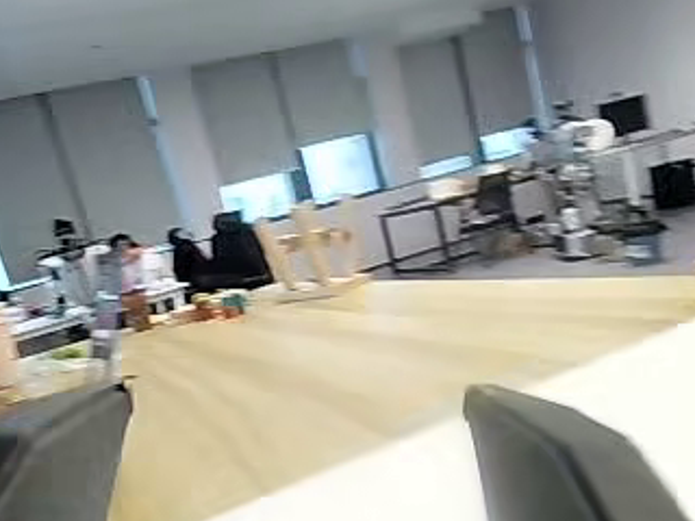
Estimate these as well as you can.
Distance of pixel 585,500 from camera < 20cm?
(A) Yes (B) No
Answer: A
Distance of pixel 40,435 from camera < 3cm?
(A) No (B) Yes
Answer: A
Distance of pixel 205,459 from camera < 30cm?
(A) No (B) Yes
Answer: A
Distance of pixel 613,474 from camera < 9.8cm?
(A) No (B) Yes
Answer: B
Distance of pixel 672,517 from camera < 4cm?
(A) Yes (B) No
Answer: B
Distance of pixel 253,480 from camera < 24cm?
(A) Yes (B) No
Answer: B
